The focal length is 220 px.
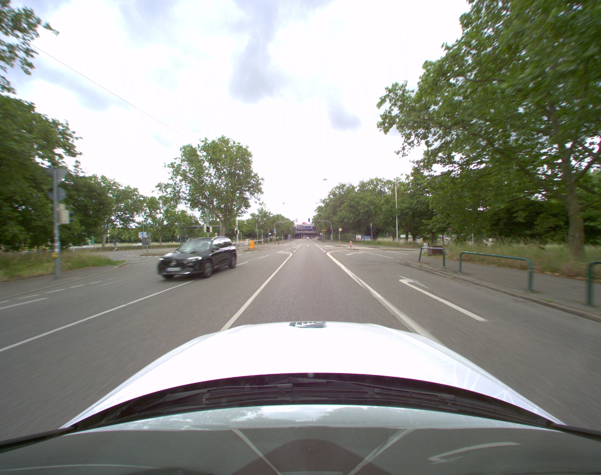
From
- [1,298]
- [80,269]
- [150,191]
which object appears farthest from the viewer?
[150,191]

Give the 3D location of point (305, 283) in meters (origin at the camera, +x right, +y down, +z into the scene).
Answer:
(0.02, 1.54, 7.42)

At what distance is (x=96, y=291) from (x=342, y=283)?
8021 mm

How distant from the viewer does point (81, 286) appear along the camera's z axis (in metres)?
8.19

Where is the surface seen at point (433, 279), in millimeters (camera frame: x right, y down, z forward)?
(4548, 1509, 7977)

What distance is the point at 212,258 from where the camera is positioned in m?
9.46

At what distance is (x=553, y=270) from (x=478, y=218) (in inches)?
542

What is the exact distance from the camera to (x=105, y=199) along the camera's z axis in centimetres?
1875

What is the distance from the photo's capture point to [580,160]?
16906 millimetres

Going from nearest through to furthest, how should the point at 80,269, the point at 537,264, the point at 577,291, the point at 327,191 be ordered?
the point at 577,291 < the point at 537,264 < the point at 80,269 < the point at 327,191

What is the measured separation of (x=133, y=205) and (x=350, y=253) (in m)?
46.2

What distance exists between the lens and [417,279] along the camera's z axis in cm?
793

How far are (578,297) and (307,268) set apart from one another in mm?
8441

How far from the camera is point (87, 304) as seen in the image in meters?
5.72

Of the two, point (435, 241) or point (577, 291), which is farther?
point (435, 241)

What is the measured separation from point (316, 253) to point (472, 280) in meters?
14.0

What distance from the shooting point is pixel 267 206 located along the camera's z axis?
64.1 meters

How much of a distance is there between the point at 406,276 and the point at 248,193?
33476mm

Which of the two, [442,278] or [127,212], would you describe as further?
[127,212]

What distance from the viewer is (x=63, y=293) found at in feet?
23.8

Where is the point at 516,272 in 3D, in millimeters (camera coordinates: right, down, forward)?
(7980, 1341, 8480)

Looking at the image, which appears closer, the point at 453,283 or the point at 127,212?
the point at 453,283

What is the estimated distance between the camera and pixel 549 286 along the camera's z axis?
6300 mm
